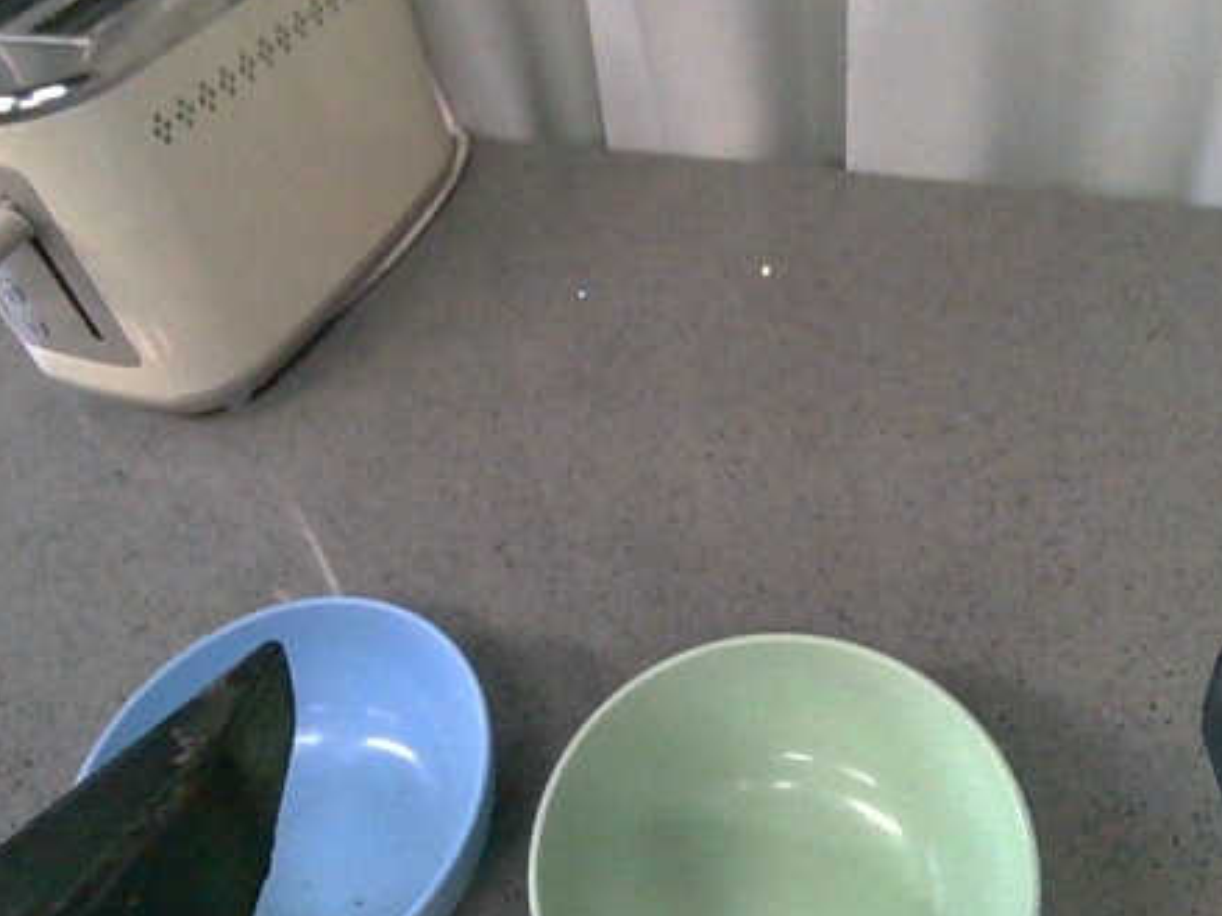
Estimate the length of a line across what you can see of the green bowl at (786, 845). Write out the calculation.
Physical span ≈ 13.0 cm
Edges: (533, 857), (1036, 857)
Span in the image = 1036 − 533 = 503 px
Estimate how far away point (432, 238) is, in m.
0.630
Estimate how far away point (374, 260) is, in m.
0.599
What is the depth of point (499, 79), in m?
0.662
